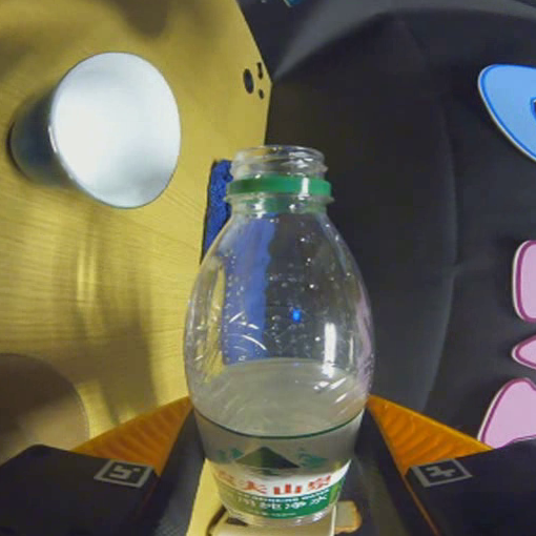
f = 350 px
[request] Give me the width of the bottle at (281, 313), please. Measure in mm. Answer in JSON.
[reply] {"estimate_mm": 60}
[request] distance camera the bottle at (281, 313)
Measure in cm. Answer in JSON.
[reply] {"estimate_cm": 9.9}
